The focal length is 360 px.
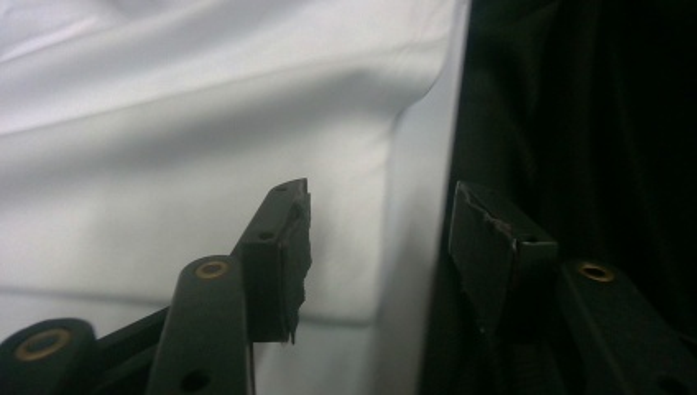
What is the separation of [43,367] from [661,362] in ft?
0.284

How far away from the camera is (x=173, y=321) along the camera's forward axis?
0.057 metres

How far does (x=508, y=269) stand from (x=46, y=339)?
0.269ft

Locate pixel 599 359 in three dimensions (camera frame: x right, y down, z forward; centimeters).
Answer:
(3.7, 2.4, 5.2)

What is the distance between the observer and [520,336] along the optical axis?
76mm

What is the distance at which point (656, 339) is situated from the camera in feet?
0.175

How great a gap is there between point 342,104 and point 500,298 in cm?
10.4

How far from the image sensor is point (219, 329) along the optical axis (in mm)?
55

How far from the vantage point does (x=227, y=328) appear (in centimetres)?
5.6

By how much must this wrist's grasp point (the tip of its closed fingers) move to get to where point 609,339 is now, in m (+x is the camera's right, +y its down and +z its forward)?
(0.030, 0.014, -0.060)

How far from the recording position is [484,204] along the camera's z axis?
0.288 feet

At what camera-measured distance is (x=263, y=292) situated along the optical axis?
76 millimetres

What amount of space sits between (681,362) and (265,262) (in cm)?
6.9

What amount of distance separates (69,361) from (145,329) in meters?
0.015

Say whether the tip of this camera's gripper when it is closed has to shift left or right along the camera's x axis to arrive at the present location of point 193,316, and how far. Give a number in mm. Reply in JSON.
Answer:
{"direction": "left", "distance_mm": 35}

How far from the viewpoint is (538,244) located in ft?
0.233

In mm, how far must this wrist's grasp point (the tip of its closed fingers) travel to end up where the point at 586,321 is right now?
64

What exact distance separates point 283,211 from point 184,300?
0.032 m

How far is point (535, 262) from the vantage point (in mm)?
72

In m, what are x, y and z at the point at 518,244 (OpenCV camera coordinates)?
(0.034, 0.009, 0.071)

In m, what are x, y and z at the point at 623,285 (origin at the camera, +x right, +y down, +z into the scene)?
(0.051, 0.016, 0.066)
